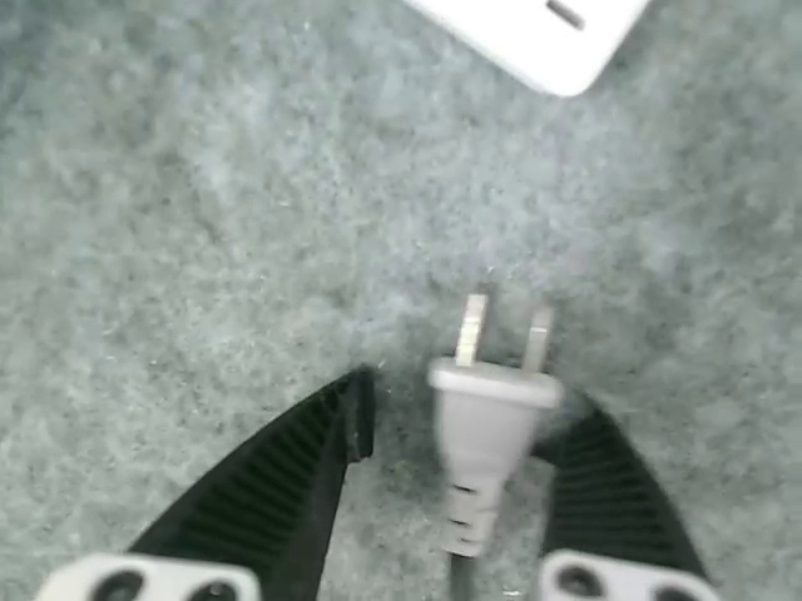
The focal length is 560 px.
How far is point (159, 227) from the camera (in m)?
0.10
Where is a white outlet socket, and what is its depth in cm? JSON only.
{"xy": [526, 30], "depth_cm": 7.8}
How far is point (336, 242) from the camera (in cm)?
10.7
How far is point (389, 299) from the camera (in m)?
0.11
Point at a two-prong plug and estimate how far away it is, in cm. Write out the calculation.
Position in the image: (483, 427)
Opposite edges: (435, 428), (552, 417)
Apparent size = √((552 − 435)² + (428 − 417)²) = 118 px
Actual size ≈ 2.6 cm
Depth = focal length × actual size ÷ apparent size = 560 × 2.6 ÷ 118 = 12.3 cm
